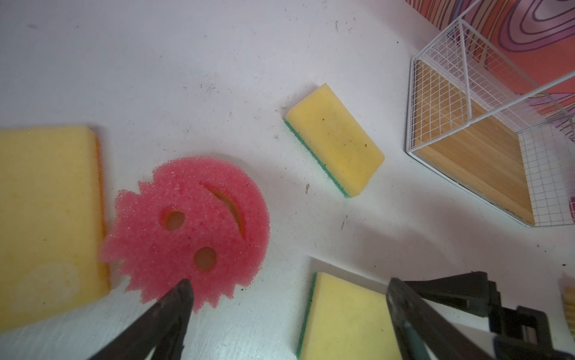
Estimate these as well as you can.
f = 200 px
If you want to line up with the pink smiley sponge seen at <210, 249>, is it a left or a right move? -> Left.
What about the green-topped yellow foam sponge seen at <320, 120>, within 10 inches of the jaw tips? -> Yes.
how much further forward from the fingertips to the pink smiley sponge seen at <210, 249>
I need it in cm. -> Approximately 4 centimeters.
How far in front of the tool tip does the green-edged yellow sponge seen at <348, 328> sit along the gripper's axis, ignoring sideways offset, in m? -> Approximately 0.04 meters.
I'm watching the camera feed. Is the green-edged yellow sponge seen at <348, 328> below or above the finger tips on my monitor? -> Below.
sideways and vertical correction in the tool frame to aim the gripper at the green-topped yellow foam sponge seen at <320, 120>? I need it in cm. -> Right: 4 centimeters and up: 4 centimeters.
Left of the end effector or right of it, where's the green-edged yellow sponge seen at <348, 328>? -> Right.
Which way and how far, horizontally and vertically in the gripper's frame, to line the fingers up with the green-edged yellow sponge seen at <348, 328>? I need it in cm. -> Right: 5 centimeters and down: 10 centimeters.
